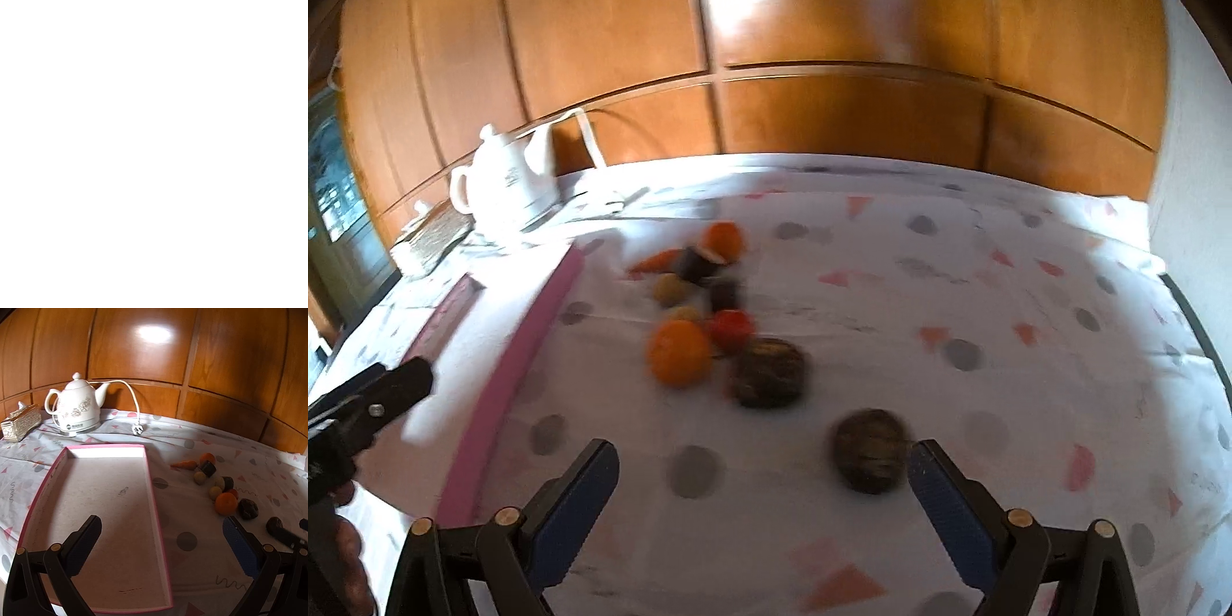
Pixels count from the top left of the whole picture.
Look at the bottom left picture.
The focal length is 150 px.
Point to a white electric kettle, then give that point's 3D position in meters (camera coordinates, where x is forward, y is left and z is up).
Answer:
[77, 407], at (0.365, 0.225, 0.162)

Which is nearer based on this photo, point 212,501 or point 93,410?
point 212,501

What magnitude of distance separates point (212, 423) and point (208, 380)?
17.1 centimetres

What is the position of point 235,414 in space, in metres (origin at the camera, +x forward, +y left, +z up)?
(0.486, -0.314, 0.195)

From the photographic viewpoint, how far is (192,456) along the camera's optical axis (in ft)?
1.206

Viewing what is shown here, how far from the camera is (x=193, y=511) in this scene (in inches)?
8.85

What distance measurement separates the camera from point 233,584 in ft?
0.388

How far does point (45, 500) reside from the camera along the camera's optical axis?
0.617 feet

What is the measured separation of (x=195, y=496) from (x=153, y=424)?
332 millimetres

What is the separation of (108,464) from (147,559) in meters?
0.204

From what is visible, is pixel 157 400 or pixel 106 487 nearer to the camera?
pixel 106 487

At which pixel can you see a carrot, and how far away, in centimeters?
(184, 464), 31.9 centimeters

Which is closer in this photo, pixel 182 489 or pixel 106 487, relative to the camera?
pixel 106 487

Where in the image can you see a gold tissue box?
[21, 423]

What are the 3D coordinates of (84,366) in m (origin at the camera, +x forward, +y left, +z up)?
(0.441, 0.279, 0.386)

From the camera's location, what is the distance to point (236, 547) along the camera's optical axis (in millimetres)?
72

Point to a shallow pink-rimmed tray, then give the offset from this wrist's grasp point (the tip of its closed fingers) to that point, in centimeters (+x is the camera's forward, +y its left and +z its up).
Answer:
(112, 505), offset (8.5, 7.2, -2.3)

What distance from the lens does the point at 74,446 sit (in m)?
0.298

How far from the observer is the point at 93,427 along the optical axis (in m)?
0.440

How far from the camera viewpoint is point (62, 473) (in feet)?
0.842

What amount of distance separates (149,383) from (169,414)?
0.143m
